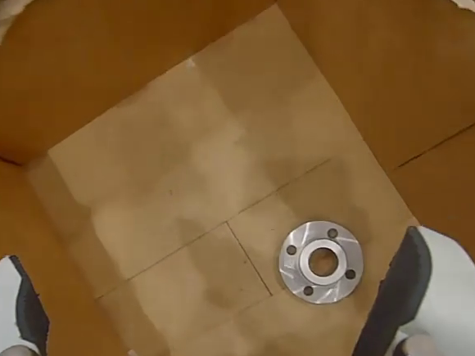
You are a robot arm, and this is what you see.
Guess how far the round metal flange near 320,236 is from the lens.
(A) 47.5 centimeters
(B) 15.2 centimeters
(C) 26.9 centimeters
(C) 26.9 centimeters
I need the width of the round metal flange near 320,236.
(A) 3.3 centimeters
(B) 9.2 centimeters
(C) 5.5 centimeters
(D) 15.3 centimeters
(C) 5.5 centimeters
